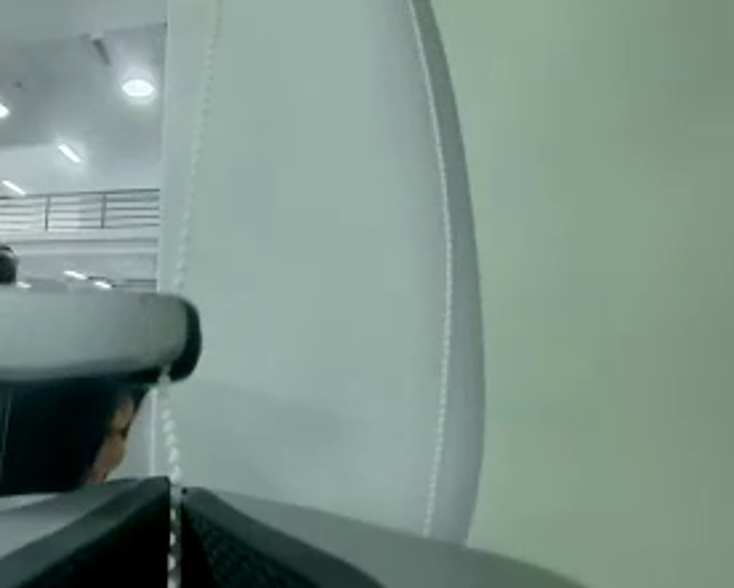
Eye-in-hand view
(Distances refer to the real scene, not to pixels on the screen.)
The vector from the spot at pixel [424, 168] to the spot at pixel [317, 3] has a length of 16.7 cm.
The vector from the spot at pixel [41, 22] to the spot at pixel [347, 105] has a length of 185.1 cm.
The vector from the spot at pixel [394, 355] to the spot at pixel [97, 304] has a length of 21.9 cm.
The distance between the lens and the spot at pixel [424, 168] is 31.3 cm.
